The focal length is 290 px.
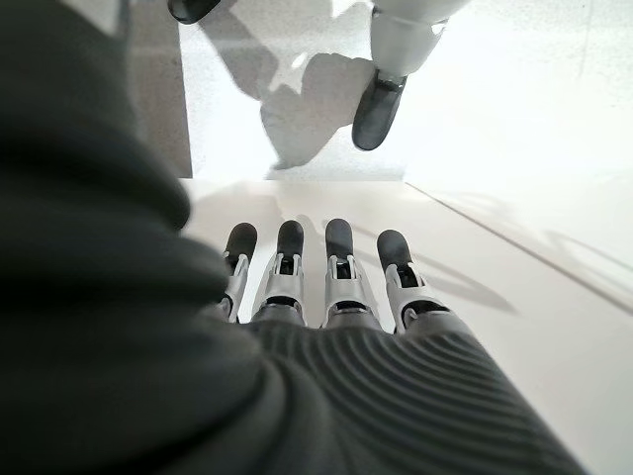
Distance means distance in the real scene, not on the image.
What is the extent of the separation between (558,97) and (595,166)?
5.22 inches

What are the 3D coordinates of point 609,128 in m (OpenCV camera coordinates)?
(0.511, -0.176, 0.461)

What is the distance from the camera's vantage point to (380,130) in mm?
493

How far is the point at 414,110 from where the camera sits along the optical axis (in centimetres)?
49.8

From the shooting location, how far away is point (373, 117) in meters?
0.482

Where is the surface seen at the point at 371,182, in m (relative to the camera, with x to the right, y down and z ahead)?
(0.138, -0.095, 0.507)

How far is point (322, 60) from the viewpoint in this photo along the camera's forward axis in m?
0.491

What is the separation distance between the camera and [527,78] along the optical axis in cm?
46.4

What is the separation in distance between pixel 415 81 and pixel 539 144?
0.750 feet

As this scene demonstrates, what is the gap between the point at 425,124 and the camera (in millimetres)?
501

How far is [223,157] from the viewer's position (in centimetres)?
55.9

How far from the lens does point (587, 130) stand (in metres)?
0.467

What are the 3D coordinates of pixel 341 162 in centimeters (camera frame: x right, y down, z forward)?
(9.1, -13.5, 53.1)

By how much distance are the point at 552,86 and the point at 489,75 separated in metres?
0.099

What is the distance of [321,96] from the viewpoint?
507mm

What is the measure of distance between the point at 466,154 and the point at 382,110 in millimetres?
167

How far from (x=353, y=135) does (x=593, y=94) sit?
0.377 meters

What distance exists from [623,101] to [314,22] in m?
0.507
